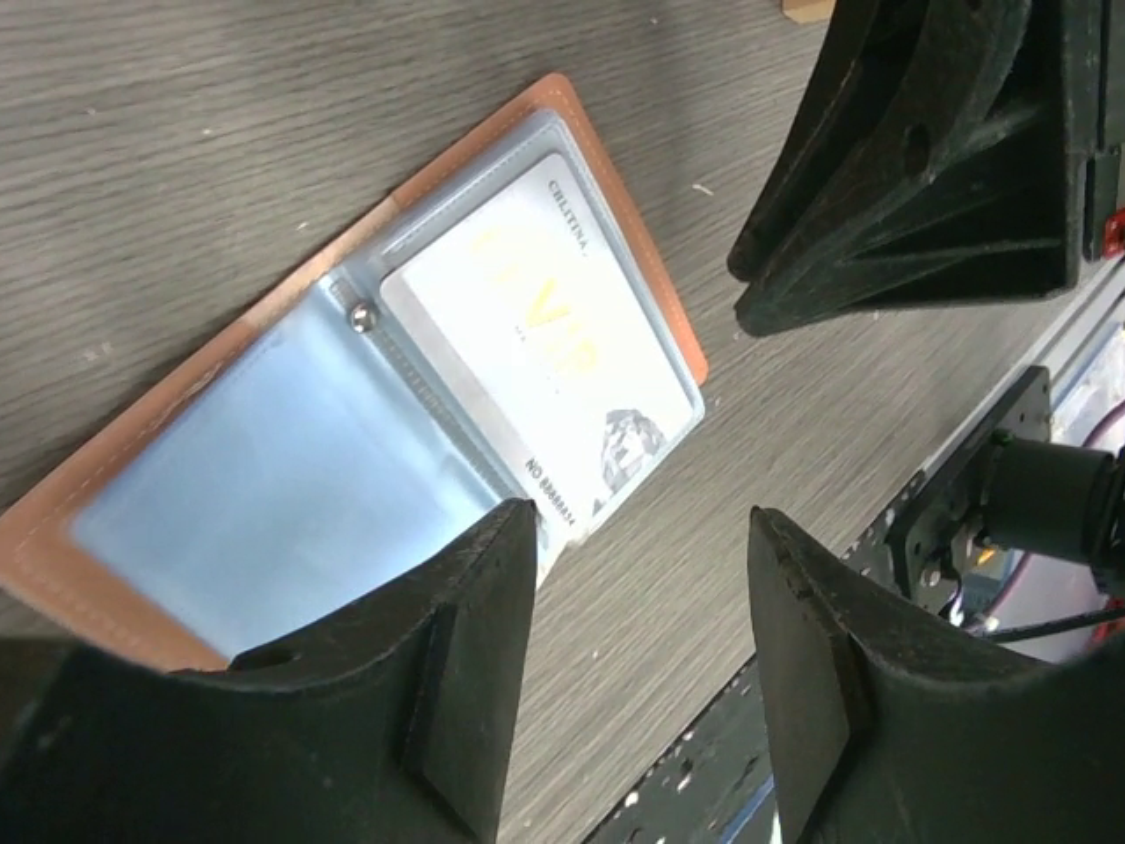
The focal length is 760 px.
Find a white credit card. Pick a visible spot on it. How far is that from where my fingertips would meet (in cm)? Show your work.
Where the fingertips would meet: pixel (639, 518), depth ≈ 14.9 cm
White credit card: pixel (514, 303), depth ≈ 17.6 cm
Forward = object depth − fingertip depth = 17.6 − 14.9 = 2.7 cm
Right of the fingertips ≈ -2.9 cm
Down from the fingertips ≈ -4.6 cm
Straight-line distance = √(forward² + right² + down²) = √(2.7² + (-2.9)² + (-4.6)²) = 6.1 cm
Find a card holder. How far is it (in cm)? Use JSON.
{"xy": [308, 458], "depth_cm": 15.7}
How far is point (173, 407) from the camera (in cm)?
14.2
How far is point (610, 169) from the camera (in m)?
0.206
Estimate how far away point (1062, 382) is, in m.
0.532
